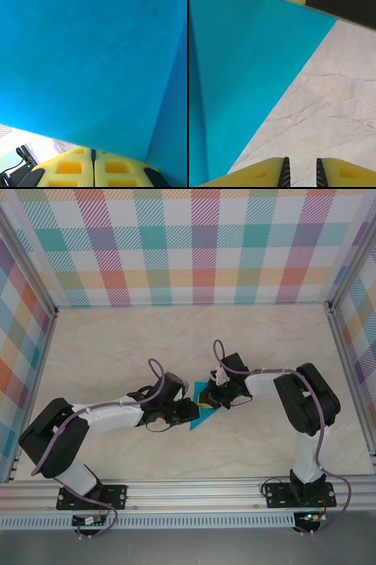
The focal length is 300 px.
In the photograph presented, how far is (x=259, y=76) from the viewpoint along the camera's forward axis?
13.5 cm

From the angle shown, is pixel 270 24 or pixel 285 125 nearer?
pixel 270 24

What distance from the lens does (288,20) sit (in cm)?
13.5

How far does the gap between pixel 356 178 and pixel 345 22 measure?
0.103 meters

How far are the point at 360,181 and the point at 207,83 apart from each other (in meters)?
0.071

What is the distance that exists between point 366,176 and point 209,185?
0.124 ft

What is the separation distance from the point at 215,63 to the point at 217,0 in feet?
0.080

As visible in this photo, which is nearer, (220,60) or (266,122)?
(220,60)

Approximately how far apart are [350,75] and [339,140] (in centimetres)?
3.9

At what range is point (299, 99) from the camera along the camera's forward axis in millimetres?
154

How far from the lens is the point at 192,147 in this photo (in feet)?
0.411

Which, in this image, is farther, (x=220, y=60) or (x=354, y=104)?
(x=354, y=104)

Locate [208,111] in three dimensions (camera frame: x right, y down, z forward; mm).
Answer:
(-29, 7, 125)

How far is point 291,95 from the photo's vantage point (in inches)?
5.88

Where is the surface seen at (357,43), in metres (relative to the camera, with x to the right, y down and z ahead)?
(0.042, -0.028, 0.169)

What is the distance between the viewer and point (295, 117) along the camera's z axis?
15.5cm

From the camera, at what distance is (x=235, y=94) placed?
0.130 meters

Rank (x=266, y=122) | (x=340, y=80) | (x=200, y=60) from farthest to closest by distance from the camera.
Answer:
(x=340, y=80)
(x=266, y=122)
(x=200, y=60)

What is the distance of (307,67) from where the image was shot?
5.94 inches

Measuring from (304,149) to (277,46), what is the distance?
0.198 ft

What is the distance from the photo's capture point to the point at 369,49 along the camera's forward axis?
17.7cm

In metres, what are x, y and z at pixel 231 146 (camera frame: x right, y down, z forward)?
(-0.022, 0.023, 0.137)

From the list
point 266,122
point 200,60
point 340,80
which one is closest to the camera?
point 200,60
